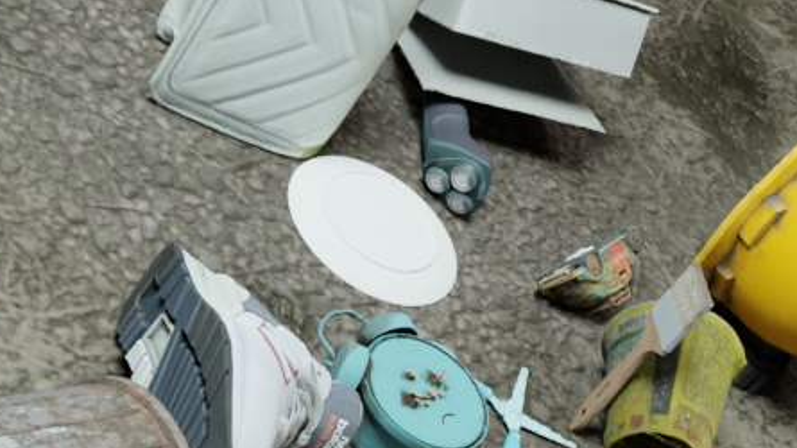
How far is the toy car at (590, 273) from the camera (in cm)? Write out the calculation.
Edges: (534, 294), (634, 256)
Real size parallel to the image plane ≈ 7.9 cm
Apparent size = √((634 − 534)² + (294 − 256)²) = 107 px
Focal length ≈ 1640 px
Distance from the camera = focal length × real size / apparent size = 1640 × 7.9 / 107 = 121.1 cm
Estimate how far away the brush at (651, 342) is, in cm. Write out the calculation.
Edges: (704, 272), (569, 430)
Real size parallel to the image plane ≈ 13.7 cm
Apparent size = √((704 − 569)² + (430 − 272)²) = 208 px
Distance from the camera = focal length × real size / apparent size = 1640 × 13.7 / 208 = 108.0 cm
